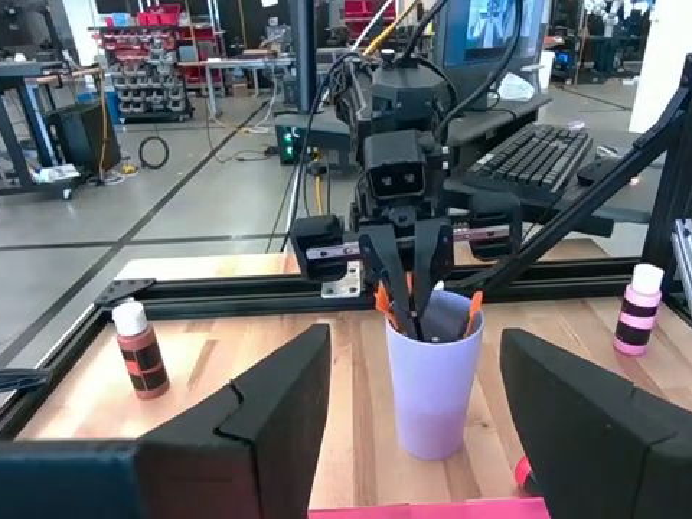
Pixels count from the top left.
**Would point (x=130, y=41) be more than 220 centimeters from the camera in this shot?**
Yep

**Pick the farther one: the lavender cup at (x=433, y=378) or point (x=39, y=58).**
Point (x=39, y=58)

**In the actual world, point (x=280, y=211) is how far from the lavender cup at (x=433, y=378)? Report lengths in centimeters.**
297.1 centimeters

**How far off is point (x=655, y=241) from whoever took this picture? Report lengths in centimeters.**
56.5 centimeters

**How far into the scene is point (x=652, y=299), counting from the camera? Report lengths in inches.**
18.1 inches

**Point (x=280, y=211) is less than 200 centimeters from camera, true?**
Nope

